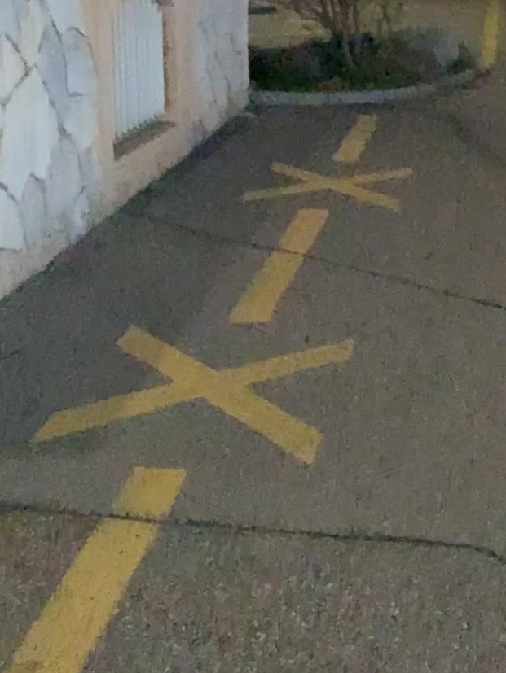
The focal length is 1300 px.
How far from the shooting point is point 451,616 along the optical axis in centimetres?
280

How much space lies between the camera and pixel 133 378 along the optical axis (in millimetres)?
4067

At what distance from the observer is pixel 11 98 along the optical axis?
4776 mm

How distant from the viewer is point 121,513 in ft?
10.7

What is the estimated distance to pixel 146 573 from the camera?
9.76ft

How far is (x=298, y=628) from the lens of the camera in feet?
9.08

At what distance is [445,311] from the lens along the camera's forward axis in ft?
15.3
